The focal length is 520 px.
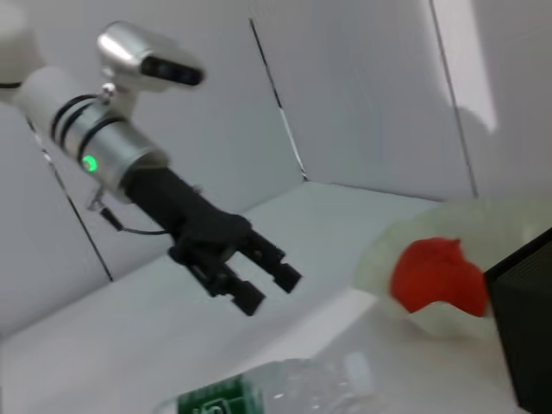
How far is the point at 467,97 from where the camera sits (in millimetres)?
609

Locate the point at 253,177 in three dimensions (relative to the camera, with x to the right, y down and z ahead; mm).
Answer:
(-54, -59, 982)

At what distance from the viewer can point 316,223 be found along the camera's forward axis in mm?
807

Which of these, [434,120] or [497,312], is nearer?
[497,312]

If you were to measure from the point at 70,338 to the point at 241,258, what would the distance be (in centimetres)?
26.0

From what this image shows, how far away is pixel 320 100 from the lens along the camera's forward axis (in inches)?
33.69

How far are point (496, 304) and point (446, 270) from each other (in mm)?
119

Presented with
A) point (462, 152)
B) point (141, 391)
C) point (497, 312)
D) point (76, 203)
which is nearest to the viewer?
point (497, 312)

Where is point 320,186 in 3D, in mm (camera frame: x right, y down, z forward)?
(71, -40, 964)

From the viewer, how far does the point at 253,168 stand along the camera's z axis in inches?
38.54

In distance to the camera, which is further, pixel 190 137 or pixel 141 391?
pixel 190 137

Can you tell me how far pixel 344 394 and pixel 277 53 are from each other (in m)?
0.62

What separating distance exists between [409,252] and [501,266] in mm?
157

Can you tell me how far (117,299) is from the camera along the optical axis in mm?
797

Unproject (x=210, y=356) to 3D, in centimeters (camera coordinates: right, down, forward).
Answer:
(-7.6, 15.9, 56.4)

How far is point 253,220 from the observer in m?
0.92

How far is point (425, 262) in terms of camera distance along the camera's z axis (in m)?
0.47

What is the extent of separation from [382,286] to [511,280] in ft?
0.54

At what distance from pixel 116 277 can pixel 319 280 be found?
431mm

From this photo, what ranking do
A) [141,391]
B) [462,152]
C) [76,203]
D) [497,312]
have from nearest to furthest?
[497,312] < [141,391] < [462,152] < [76,203]

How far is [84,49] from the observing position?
32.04 inches

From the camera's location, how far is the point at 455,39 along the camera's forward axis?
583 millimetres

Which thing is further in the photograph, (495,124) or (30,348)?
(30,348)
